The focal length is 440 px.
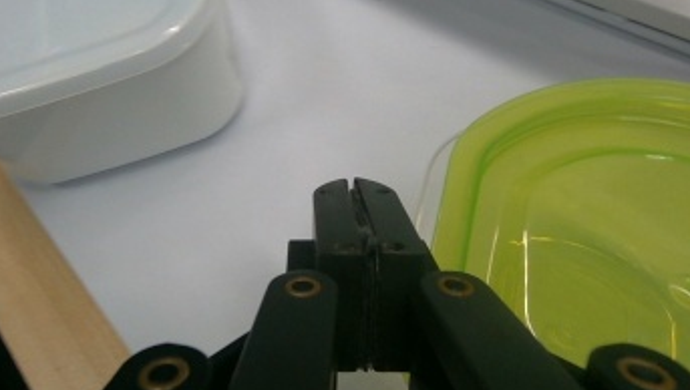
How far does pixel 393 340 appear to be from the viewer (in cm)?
7.8

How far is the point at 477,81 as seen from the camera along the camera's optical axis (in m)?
0.201

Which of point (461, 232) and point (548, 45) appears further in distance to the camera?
point (548, 45)

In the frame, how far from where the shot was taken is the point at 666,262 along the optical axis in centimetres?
13.9

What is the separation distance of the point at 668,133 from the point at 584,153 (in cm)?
3.0

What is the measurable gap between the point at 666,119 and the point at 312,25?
0.529ft

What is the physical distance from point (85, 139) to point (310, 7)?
135 millimetres

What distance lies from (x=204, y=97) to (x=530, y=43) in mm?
149

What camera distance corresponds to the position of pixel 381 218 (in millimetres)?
91

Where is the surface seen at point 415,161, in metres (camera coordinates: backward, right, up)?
(-0.186, 0.029, 0.014)

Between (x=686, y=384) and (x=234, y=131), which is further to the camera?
(x=234, y=131)

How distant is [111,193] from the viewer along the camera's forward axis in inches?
7.70

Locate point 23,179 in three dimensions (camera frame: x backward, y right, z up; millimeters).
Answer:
(-204, -159, 7)

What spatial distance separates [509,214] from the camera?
159 millimetres

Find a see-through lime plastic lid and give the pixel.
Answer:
[612, 242]

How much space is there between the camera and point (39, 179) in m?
0.189

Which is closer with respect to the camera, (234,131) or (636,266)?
(636,266)

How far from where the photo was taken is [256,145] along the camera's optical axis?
199 mm
